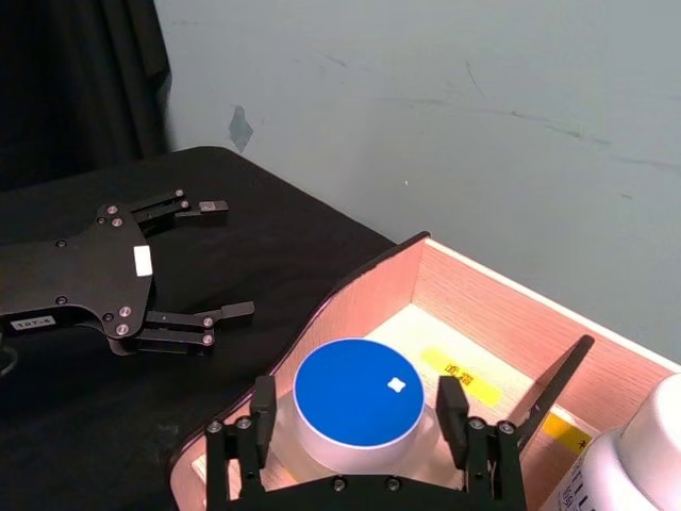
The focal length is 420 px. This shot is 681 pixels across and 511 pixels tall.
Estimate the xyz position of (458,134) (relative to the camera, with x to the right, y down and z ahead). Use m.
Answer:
(0.116, -0.117, 0.403)

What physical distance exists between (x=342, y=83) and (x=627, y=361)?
1.317 ft

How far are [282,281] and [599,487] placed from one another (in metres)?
0.347

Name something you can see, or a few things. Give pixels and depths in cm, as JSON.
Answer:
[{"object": "jar", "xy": [359, 397], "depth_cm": 14.6}]

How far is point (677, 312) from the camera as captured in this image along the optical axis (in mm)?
325

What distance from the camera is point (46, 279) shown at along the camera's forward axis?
0.214 meters

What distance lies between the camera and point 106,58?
717mm

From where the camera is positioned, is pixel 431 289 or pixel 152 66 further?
pixel 152 66

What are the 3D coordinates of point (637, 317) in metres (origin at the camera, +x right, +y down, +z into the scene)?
(0.251, 0.052, 0.347)

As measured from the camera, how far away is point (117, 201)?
1.846 ft

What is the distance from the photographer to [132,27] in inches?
28.23

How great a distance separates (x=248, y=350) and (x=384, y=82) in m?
0.304

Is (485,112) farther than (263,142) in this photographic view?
No

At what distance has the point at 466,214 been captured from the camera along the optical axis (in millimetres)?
431

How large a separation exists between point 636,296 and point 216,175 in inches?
21.52

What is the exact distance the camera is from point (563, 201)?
0.355m

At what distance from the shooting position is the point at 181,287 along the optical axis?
42.1 cm

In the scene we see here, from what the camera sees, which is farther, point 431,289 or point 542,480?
point 431,289
